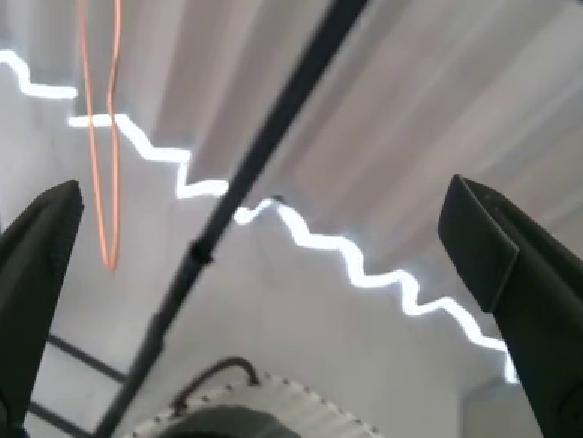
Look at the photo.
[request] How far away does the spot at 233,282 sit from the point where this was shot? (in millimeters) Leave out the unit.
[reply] 1393
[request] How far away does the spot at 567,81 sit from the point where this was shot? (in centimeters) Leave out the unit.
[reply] 88.6
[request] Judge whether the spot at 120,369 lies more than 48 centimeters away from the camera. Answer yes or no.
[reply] Yes.
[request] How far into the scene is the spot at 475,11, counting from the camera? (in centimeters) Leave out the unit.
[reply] 85.8
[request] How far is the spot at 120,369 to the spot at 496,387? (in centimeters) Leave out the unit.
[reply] 101.7
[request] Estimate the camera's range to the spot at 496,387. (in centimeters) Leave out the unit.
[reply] 141.9
